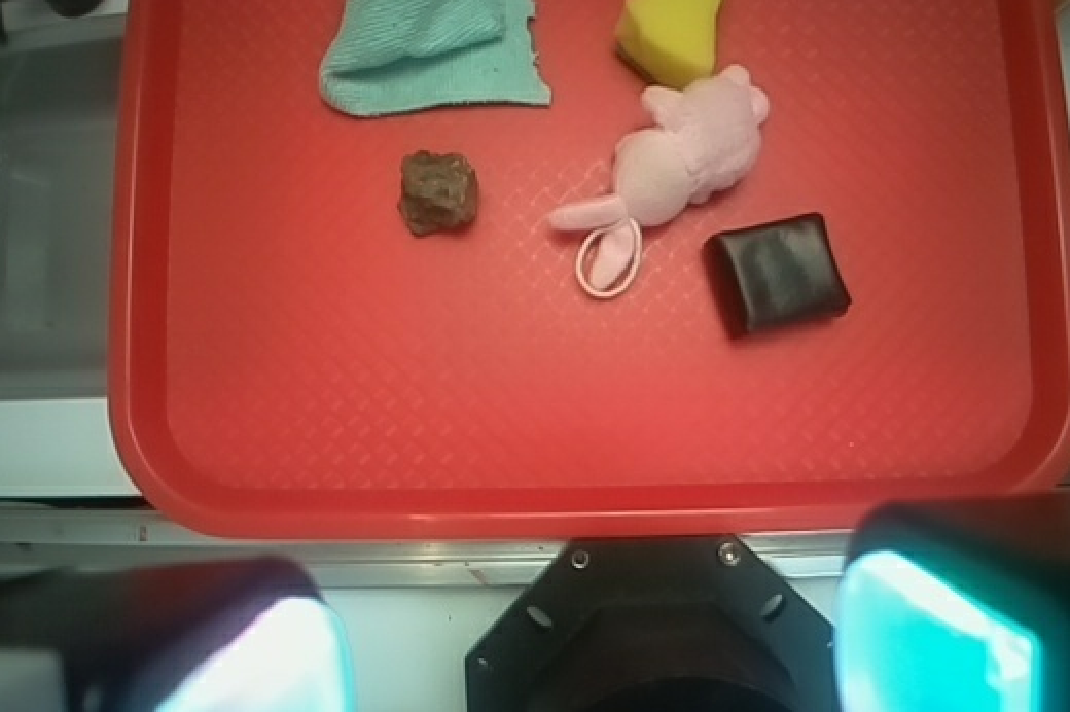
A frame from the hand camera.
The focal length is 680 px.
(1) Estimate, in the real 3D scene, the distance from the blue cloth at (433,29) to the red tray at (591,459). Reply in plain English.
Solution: 7.5 in or so.
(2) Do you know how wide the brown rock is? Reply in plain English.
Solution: Approximately 1.2 in.
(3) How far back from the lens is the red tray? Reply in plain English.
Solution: 11.1 in or so.
